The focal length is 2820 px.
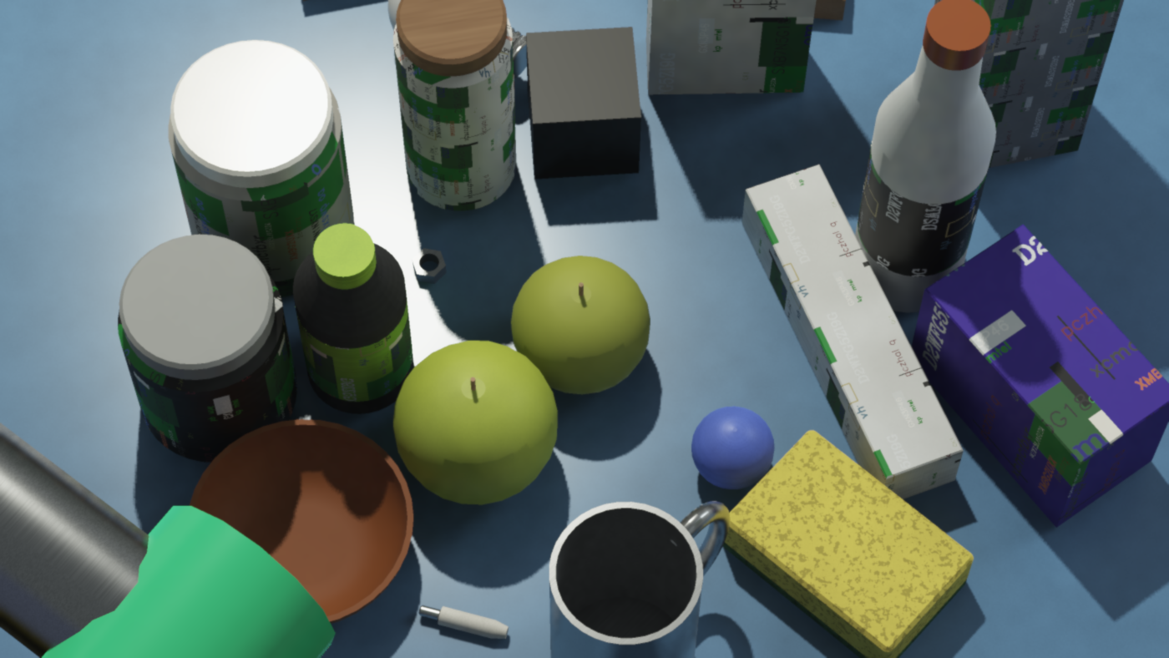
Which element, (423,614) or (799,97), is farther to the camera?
(799,97)

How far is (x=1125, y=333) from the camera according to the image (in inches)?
59.28

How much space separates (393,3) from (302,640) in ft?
1.88

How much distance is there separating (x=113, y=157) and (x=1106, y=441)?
56.4 centimetres

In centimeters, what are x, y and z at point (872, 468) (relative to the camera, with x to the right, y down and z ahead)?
(14.8, 7.2, 144.5)

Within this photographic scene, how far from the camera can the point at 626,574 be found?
1403 mm

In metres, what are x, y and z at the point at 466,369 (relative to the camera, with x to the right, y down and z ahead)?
(-0.059, 0.020, 1.408)

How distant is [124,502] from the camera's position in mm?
1457

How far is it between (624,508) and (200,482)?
23.3 cm

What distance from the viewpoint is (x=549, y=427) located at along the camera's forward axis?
4.653 feet

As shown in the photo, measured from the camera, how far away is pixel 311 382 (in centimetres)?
148.3

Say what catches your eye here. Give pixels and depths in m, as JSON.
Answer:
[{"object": "bottle", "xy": [353, 321], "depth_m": 1.400}]

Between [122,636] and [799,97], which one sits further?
[799,97]

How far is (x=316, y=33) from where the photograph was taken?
159.3 cm

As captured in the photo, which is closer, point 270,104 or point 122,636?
point 122,636

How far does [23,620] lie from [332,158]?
0.43 m

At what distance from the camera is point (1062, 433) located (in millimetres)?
1391

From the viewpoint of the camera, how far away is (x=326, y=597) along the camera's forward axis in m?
1.43
